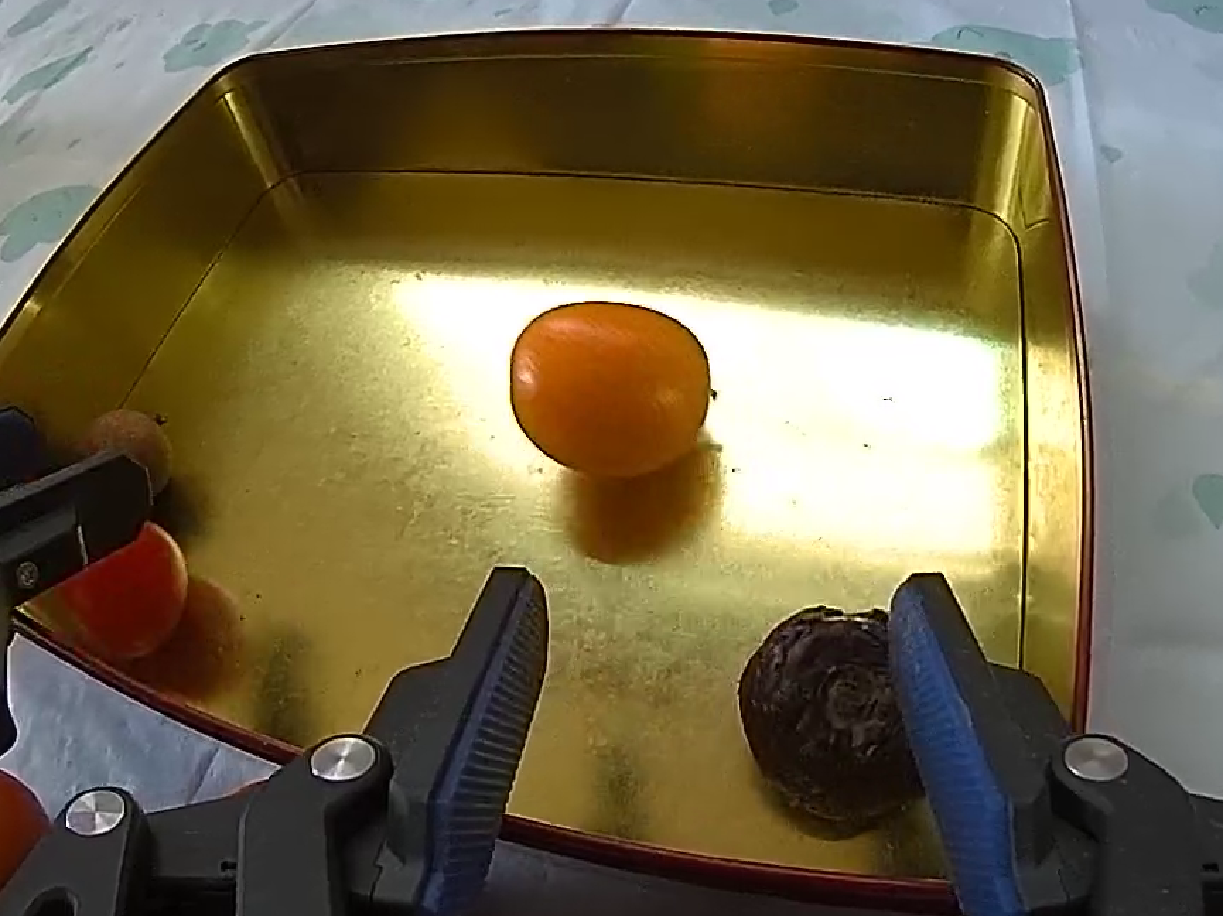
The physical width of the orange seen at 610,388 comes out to 1.6 inches.
